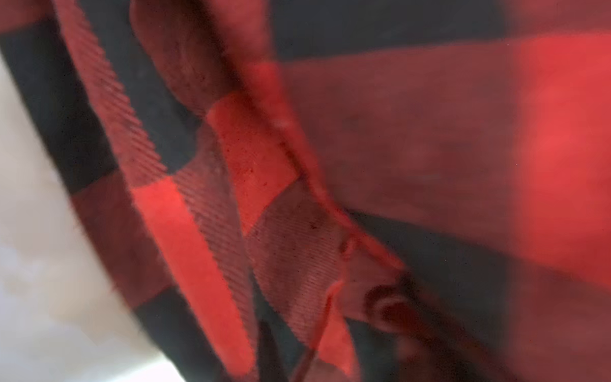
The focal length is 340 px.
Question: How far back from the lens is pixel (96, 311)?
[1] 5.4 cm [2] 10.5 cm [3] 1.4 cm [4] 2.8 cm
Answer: 2

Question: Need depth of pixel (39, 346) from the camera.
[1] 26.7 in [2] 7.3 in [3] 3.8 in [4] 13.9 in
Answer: 3

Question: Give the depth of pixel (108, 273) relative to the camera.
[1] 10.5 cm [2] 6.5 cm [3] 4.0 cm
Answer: 1

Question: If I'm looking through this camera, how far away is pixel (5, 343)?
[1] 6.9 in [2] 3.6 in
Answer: 2

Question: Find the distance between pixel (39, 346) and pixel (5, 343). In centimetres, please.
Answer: 0.9 cm

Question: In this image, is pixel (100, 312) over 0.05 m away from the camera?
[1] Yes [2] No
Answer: 1

